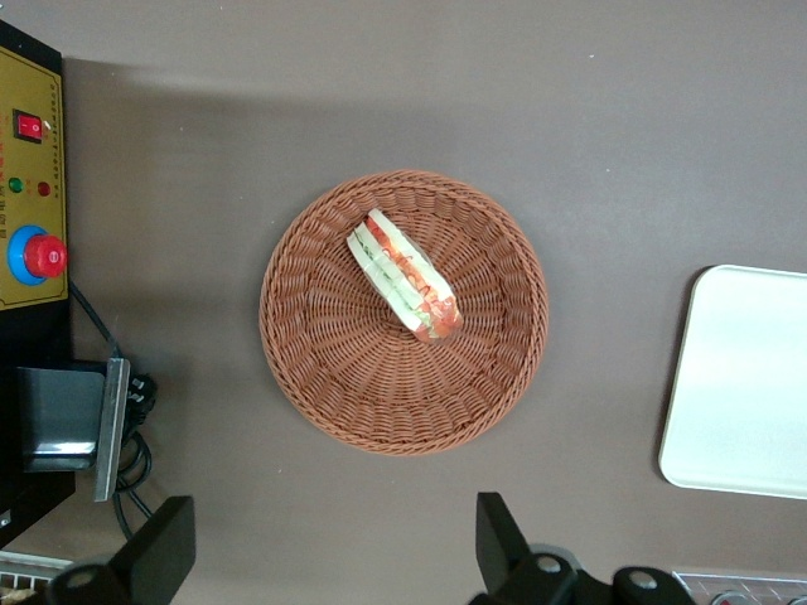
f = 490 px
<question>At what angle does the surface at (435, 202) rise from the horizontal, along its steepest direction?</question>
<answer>65°</answer>
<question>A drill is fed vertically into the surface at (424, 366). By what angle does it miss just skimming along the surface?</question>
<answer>89°</answer>
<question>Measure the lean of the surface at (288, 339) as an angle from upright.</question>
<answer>34°</answer>
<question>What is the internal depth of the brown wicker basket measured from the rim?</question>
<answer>0.045 m</answer>
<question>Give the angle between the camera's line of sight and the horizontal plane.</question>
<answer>83°</answer>
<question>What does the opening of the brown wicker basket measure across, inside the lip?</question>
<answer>0.276 m</answer>
